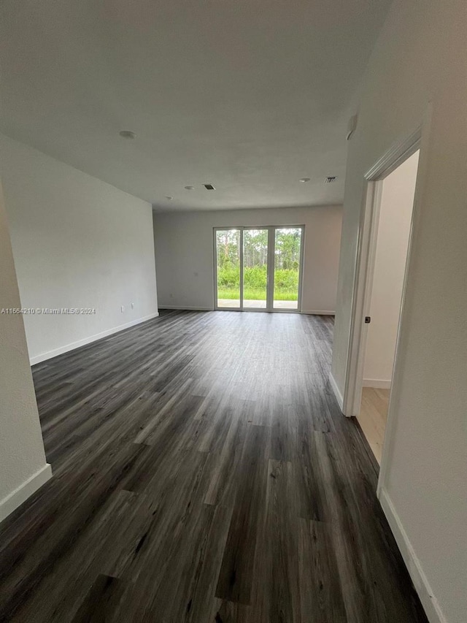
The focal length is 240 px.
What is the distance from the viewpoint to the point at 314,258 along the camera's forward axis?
6.48 meters

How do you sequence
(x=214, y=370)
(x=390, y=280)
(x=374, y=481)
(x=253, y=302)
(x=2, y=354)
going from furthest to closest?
1. (x=253, y=302)
2. (x=214, y=370)
3. (x=390, y=280)
4. (x=374, y=481)
5. (x=2, y=354)

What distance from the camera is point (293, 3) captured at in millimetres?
1391

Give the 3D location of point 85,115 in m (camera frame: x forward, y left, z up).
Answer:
(2.41, 1.46, 1.94)

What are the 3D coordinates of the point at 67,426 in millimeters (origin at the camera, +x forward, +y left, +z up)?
(2084, 1416, -977)

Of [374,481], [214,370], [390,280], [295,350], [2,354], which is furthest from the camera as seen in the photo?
[295,350]

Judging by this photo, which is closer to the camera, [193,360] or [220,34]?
[220,34]

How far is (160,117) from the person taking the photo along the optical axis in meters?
2.46

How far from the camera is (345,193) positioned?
2.51 metres

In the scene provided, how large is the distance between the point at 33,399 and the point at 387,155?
8.35 ft

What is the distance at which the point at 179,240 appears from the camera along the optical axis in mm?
7074

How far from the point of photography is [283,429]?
204 cm

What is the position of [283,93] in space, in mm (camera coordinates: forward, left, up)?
(2104, -430, 1878)

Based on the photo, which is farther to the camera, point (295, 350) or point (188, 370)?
point (295, 350)

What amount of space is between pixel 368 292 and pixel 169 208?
590 centimetres

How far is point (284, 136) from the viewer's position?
2.82 meters

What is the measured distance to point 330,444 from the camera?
6.12 feet

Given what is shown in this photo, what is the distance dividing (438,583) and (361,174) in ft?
7.60

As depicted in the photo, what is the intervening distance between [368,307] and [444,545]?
143 cm

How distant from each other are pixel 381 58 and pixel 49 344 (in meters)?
4.65

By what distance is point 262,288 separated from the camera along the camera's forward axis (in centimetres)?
691

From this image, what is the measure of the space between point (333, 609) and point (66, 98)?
3797 mm
